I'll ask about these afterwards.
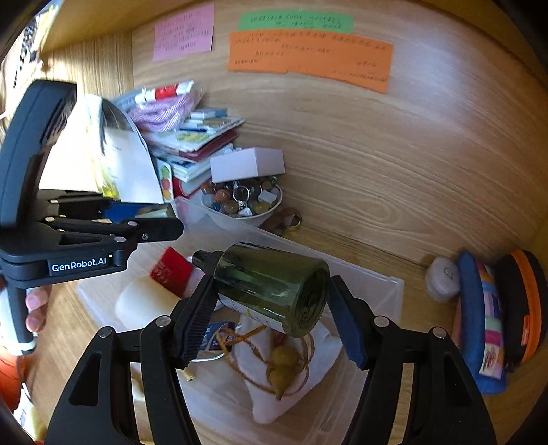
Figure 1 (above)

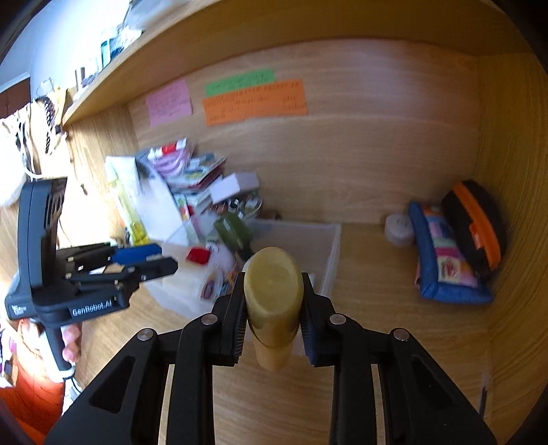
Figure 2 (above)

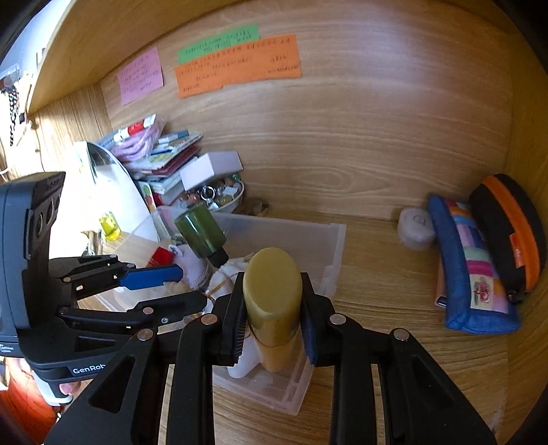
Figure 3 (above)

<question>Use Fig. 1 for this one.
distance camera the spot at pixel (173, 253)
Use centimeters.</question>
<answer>20.6</answer>
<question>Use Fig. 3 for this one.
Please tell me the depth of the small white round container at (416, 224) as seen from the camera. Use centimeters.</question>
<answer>24.0</answer>
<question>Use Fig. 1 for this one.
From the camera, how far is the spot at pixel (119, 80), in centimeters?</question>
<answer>26.3</answer>
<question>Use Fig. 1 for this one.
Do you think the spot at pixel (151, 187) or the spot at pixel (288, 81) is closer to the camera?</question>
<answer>spot at pixel (288, 81)</answer>
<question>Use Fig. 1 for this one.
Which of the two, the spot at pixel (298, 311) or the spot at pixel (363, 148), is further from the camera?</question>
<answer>spot at pixel (363, 148)</answer>
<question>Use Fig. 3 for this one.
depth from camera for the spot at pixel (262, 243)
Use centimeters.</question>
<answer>24.0</answer>
